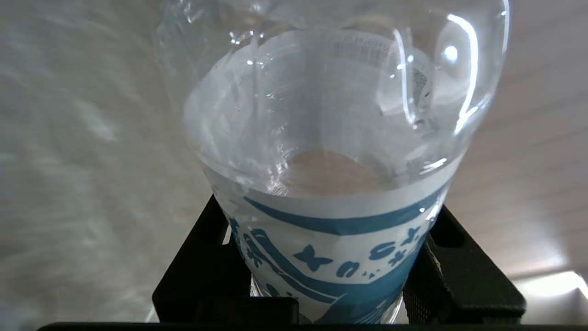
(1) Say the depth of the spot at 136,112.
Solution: Somewhere near 0.303 metres.
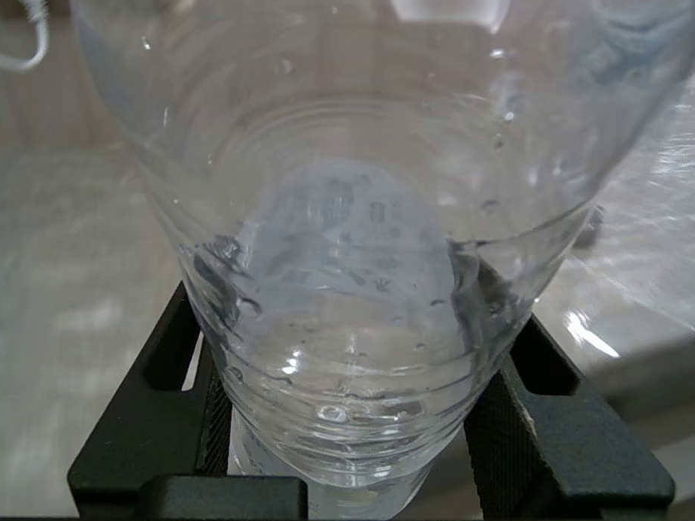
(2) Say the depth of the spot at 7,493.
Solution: Somewhere near 0.193 metres.
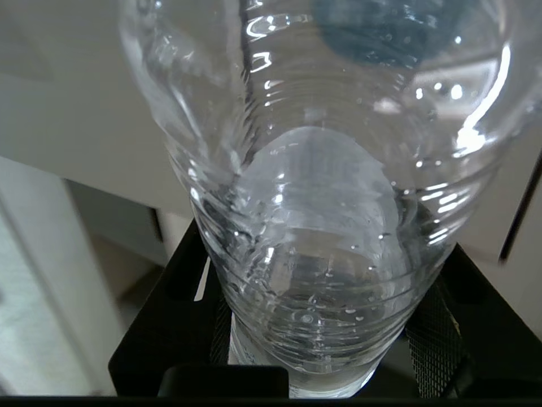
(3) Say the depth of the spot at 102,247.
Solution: Somewhere near 0.844 metres.
